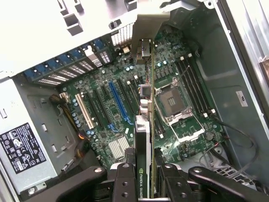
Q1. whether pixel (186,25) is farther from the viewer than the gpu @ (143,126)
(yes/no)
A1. Yes

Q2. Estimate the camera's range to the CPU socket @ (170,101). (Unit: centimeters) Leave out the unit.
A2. 39.7

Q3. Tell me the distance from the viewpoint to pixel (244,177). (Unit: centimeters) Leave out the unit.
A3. 35.3

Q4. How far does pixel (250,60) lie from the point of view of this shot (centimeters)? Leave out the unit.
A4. 25.2

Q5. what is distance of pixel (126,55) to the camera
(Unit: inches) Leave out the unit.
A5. 15.3

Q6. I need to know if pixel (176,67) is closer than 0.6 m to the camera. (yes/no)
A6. Yes

